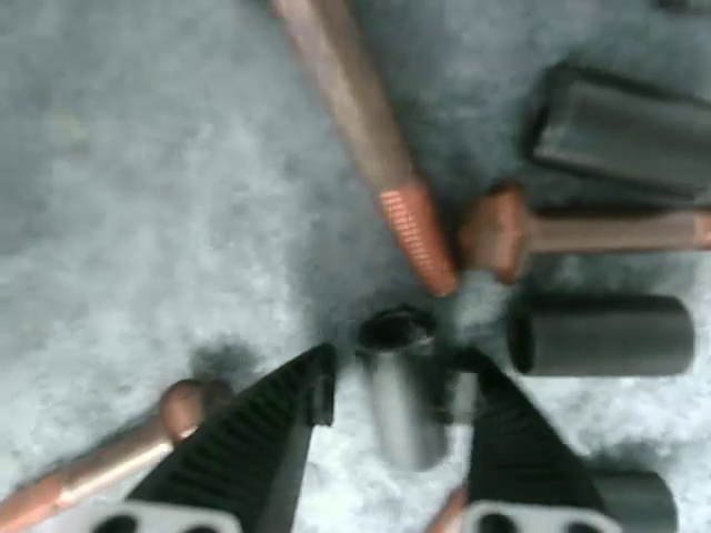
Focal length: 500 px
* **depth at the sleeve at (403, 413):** 0.114 meters.
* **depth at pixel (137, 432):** 0.124 meters.
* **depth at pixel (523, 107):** 0.103 meters.
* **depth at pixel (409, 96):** 0.102 meters.
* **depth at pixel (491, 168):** 0.108 meters.
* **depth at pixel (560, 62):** 0.100 meters.
